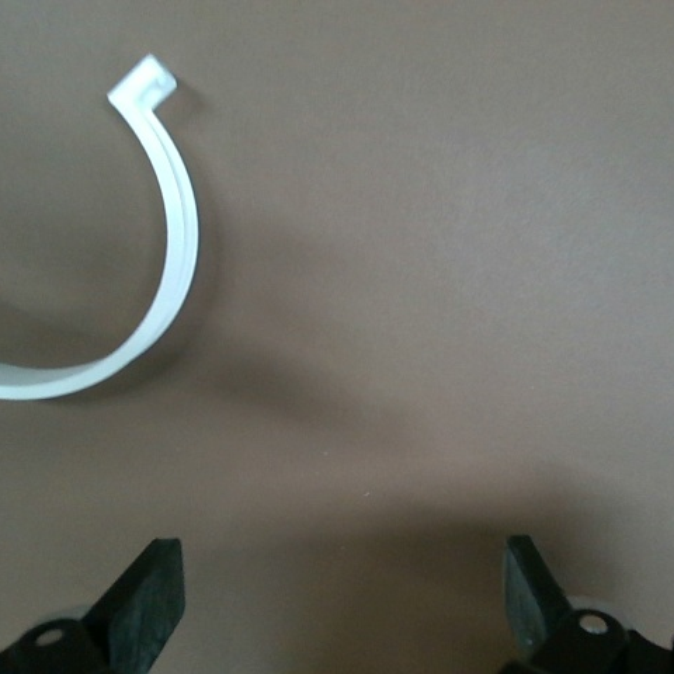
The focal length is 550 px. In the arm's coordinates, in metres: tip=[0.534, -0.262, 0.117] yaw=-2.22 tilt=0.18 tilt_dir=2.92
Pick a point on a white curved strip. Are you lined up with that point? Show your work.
White curved strip: pixel (181, 238)
Going straight down, the gripper lands at: (342, 407)
Gap right in the image ≈ -0.069 m
Gap up in the image ≈ 0.089 m
Image right, in the arm's axes = (cos(yaw), sin(yaw)) = (cos(-2.22), sin(-2.22)) = (-0.605, -0.797)
Image up, in the arm's axes = (-sin(yaw), cos(yaw)) = (0.797, -0.605)
Move = gap right * image right + gap up * image up = -0.069 * (-0.605, -0.797) + 0.089 * (0.797, -0.605) = (0.113, 0.001) m
Goal = tip + move = (0.534, -0.262) + (0.113, 0.001) = (0.647, -0.261) m
Distance to move = sqrt(0.113^2 + 0.001^2) = 0.113 m
Lined up (within 0.02 m)? 0.113 >= 0.02, so no
